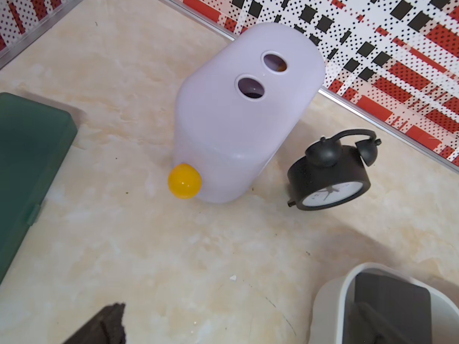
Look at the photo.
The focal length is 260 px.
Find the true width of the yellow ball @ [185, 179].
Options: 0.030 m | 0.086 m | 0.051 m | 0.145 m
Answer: 0.030 m
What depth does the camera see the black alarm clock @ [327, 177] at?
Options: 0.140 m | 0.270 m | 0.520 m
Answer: 0.270 m
